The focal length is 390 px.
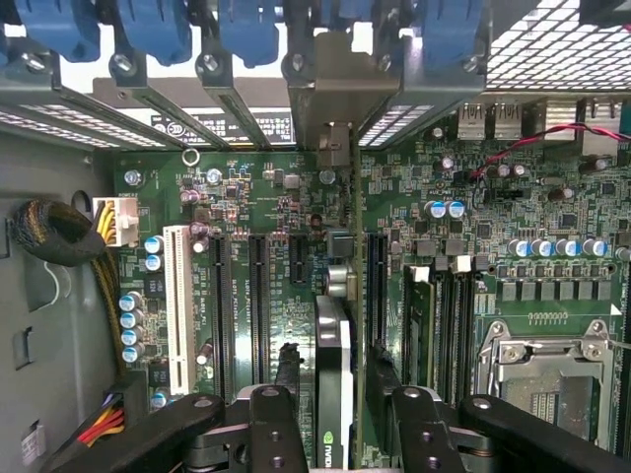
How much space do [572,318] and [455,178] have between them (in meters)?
0.102

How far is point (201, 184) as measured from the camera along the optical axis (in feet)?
0.656

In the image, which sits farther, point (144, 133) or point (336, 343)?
point (144, 133)

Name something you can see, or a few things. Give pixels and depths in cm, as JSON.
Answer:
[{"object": "gpu", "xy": [333, 340], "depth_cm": 12.7}]

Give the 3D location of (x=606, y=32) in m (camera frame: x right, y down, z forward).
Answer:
(0.082, -0.059, 0.108)

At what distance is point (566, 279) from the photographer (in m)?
0.208

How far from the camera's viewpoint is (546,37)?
111 mm

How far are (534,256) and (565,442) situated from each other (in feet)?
0.473

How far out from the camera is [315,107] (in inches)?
4.33

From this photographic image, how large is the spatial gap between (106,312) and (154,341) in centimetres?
2.8

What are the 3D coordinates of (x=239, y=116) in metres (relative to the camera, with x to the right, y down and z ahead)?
(-0.025, -0.041, 0.128)

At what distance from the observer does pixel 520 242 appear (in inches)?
7.93

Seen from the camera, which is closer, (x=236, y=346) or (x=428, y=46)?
(x=428, y=46)

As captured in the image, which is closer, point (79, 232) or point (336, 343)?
point (336, 343)

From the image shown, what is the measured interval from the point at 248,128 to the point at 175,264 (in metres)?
0.082

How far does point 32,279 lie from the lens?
0.492ft

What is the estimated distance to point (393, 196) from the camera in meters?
0.203

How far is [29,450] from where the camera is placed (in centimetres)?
14.9
